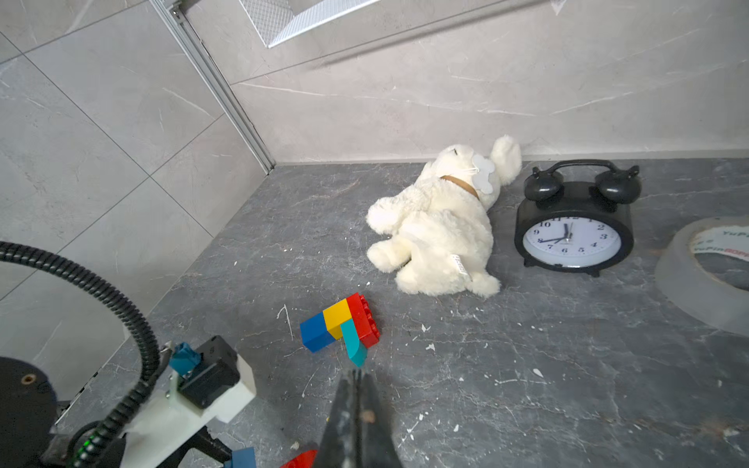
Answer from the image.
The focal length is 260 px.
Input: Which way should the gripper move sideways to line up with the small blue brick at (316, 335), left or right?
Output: left
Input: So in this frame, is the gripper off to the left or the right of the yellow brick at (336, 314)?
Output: right
